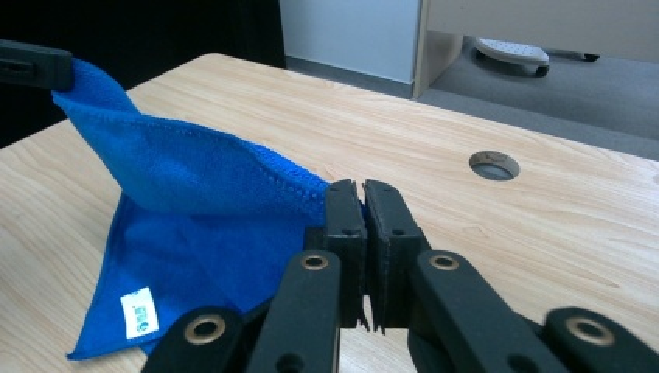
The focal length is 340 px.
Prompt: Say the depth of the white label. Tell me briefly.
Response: Somewhere near 25.3cm.

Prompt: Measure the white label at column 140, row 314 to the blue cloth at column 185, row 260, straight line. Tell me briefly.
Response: roughly 5.0cm

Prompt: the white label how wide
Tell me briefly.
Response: 2.2cm

